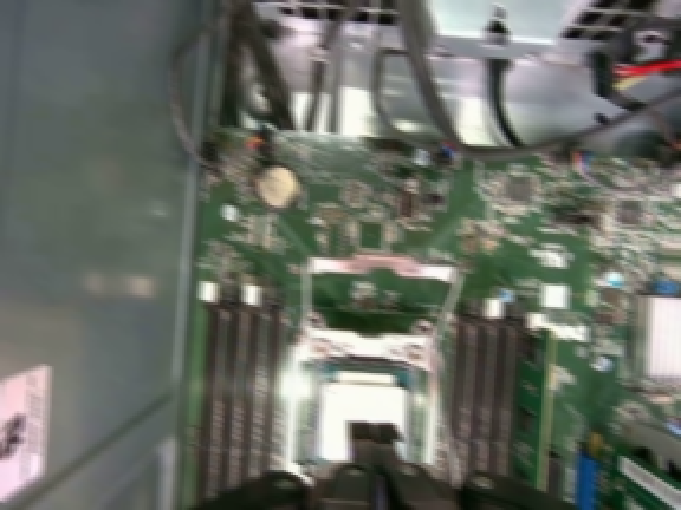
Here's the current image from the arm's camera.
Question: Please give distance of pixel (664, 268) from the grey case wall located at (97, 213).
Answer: 25.8 centimetres

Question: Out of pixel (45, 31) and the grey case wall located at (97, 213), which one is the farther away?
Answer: the grey case wall located at (97, 213)

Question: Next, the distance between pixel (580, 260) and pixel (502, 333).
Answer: 5.6 centimetres

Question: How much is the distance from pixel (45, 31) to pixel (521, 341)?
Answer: 21.5 centimetres

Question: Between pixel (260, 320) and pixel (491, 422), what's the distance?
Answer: 12.7 centimetres

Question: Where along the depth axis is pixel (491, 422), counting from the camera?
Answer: 21.1 centimetres

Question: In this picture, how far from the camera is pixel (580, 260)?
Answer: 21.5 centimetres

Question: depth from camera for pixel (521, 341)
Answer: 20.6 centimetres

